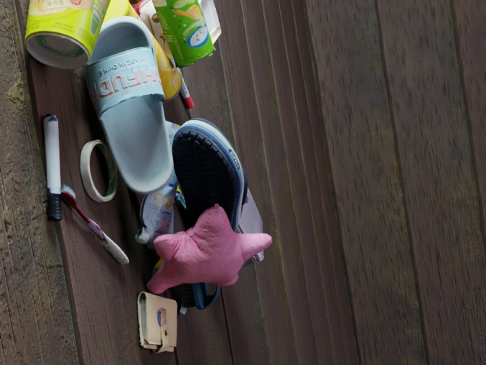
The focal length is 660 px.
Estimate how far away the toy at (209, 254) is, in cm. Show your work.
Edge pixels: (155, 294), (264, 233)
True size ≈ 18.7 cm
Size in pixels = √((264 - 155)² + (294 - 233)²) = 125 px
Depth = focal length × true size / size in pixels = 660 × 18.7 / 125 = 98.7 cm
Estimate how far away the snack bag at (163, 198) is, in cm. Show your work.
Edge pixels: (168, 121), (151, 249)
True size ≈ 19.4 cm
Size in pixels = √((168 - 151)² + (249 - 121)²) = 129 px
Depth = focal length × true size / size in pixels = 660 × 19.4 / 129 = 99.3 cm
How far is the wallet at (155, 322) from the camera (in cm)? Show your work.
Edge pixels: (157, 295), (157, 353)
True size ≈ 8.9 cm
Size in pixels = 353 - 295 = 58 px
Depth = focal length × true size / size in pixels = 660 × 8.9 / 58 = 101.3 cm
